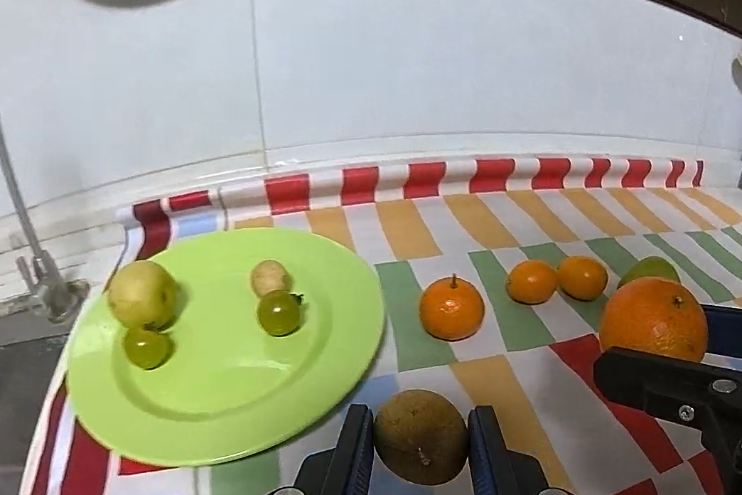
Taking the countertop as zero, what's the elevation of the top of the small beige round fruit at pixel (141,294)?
4.8 cm
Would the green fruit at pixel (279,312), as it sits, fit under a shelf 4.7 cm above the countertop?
Yes
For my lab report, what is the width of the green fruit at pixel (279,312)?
2.8 cm
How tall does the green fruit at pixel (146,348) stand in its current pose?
2.8 cm
